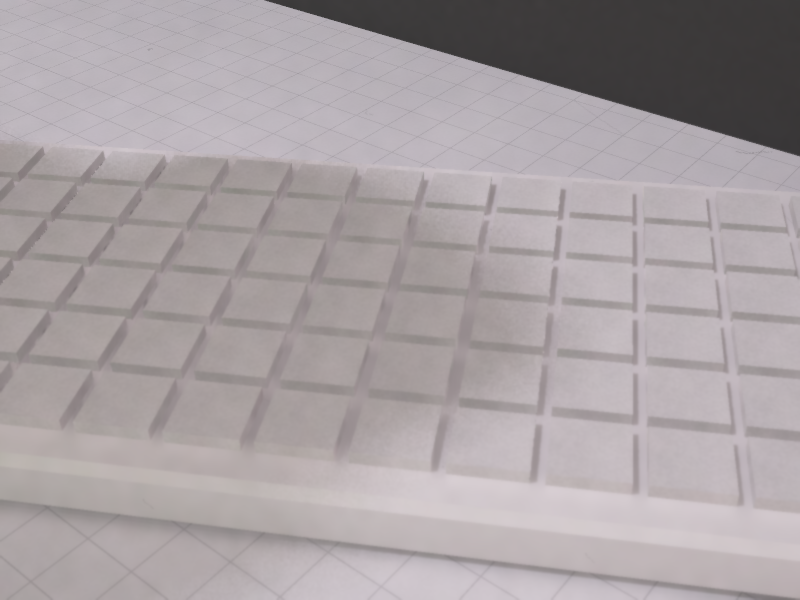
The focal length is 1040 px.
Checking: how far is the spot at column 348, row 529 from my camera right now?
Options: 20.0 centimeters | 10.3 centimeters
20.0 centimeters
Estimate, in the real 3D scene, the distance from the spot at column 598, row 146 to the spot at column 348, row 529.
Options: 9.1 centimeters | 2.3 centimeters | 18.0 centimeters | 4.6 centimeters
18.0 centimeters
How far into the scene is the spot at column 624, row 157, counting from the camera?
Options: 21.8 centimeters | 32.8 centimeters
32.8 centimeters
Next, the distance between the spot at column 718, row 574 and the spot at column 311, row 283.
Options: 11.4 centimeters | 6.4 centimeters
11.4 centimeters
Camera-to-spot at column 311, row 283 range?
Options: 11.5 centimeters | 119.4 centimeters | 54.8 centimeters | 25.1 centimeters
25.1 centimeters
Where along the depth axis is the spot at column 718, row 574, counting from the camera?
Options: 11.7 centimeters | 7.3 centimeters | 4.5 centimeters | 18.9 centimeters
18.9 centimeters
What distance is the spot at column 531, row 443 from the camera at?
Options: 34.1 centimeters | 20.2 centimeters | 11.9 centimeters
20.2 centimeters
